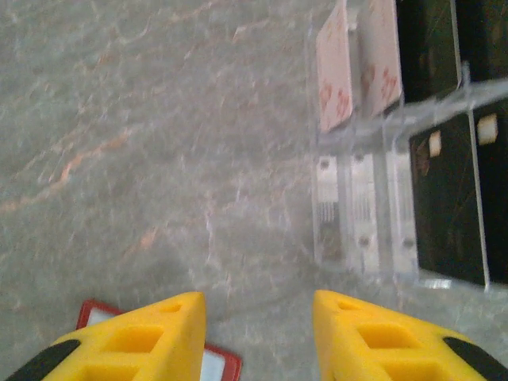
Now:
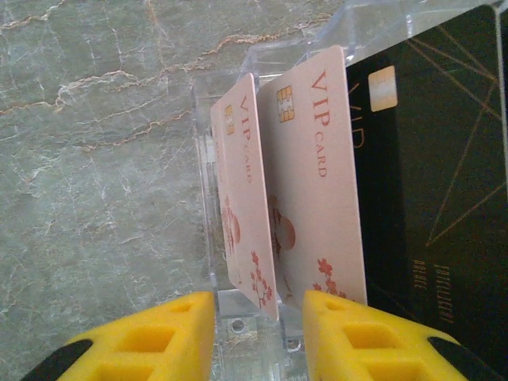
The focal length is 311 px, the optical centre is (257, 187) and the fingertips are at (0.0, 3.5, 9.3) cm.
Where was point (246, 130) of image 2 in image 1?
[339, 27]
